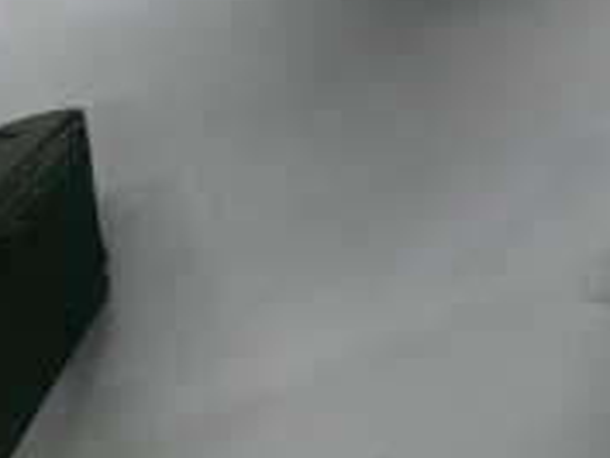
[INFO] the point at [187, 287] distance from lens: 0.103m
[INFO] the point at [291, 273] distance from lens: 0.103m
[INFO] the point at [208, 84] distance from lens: 0.114m
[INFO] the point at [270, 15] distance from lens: 0.117m
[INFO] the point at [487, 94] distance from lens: 0.111m
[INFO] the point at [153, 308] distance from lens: 0.103m
